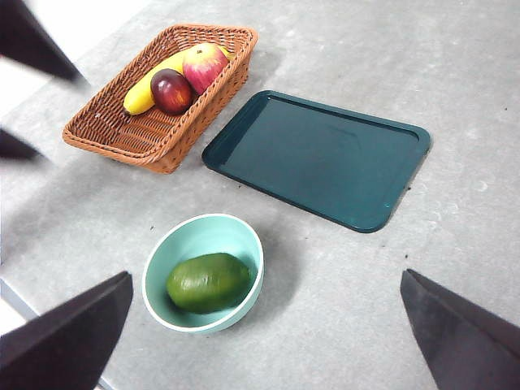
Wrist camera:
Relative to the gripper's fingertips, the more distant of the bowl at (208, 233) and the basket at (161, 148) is the basket.
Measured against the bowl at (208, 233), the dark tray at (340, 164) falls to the right in the image.
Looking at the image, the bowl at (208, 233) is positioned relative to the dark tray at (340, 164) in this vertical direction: down.
